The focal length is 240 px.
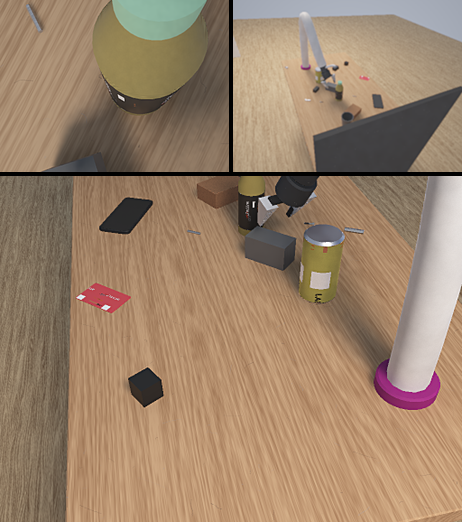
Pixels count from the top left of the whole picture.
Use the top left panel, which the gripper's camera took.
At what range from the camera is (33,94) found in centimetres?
22.5

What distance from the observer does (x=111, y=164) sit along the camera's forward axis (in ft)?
0.68

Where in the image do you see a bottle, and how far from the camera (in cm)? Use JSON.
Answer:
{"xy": [153, 18], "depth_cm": 7.0}

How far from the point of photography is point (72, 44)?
233 millimetres

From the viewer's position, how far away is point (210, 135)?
0.682 feet

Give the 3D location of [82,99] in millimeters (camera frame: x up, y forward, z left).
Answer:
(-12, 221, 29)

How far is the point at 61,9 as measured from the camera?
241mm

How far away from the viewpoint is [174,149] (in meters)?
0.21

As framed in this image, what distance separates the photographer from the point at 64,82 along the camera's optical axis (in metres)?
0.23

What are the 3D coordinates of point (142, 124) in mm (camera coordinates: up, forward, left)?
(-34, 213, -24)

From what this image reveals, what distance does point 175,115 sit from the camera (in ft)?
0.70
